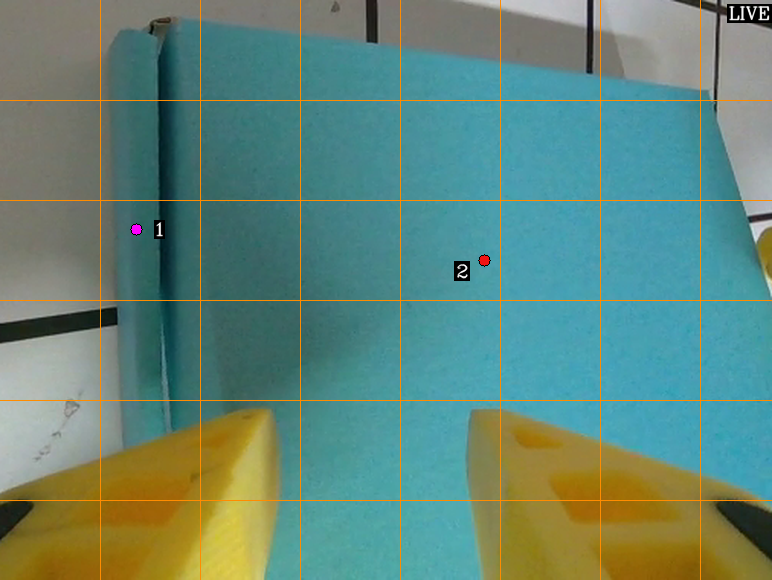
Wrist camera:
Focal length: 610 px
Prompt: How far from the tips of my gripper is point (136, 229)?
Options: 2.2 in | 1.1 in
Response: 2.2 in

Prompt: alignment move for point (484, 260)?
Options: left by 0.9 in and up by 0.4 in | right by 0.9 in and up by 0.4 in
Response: right by 0.9 in and up by 0.4 in

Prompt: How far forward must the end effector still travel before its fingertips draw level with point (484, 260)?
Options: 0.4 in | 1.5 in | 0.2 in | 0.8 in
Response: 1.5 in

